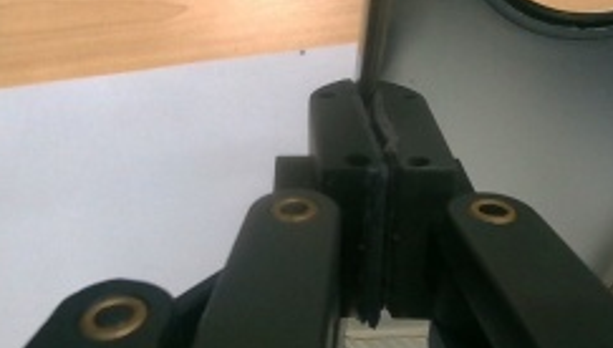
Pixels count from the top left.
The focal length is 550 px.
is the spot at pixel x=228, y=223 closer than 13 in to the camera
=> yes
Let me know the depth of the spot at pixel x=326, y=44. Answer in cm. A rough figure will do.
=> 32 cm
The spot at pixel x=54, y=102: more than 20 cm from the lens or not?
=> yes
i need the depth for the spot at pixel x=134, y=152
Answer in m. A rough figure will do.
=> 0.25 m
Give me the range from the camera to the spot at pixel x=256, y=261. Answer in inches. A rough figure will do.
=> 3 in
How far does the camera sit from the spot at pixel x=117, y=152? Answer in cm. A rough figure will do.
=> 25 cm
